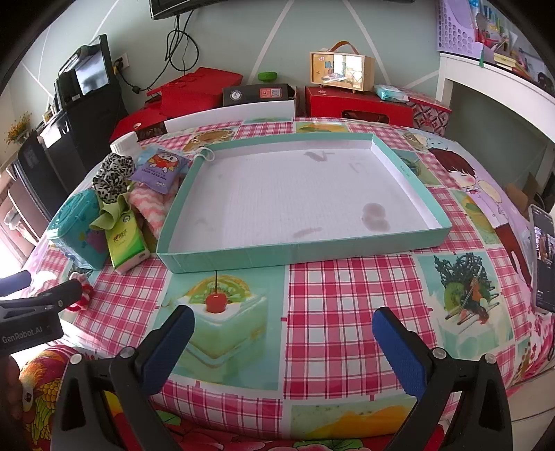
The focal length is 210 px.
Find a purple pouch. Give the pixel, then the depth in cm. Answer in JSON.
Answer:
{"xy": [161, 168], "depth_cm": 24.9}

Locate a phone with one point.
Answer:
(543, 257)

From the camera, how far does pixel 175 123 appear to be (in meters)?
0.519

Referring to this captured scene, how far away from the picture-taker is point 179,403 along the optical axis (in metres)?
0.111

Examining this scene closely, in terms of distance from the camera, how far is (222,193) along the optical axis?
265 mm

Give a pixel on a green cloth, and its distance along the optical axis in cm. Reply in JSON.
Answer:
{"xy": [111, 215], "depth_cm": 19.0}

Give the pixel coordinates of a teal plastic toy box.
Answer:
(78, 229)

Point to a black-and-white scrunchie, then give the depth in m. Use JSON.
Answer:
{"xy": [113, 175], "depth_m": 0.205}

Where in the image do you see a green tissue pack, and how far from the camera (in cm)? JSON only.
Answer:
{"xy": [125, 245], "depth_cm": 19.0}

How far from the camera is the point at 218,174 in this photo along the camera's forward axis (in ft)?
0.977

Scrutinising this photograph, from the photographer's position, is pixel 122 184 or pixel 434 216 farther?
pixel 122 184

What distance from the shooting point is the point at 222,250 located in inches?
6.64

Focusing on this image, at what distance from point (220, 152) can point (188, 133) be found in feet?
0.751

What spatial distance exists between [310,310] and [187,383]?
11.2cm

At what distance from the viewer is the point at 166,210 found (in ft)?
0.743

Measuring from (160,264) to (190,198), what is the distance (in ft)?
0.326

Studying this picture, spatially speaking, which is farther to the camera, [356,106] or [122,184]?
[356,106]

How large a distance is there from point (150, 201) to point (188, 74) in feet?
2.239

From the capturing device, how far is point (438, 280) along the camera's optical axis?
16.1cm

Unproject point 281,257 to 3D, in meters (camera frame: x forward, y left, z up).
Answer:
(0.180, -0.001, -0.011)

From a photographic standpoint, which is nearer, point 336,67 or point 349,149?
point 349,149

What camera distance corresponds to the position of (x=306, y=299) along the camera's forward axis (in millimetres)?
167

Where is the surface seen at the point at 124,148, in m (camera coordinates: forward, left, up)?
(0.257, 0.262, 0.160)
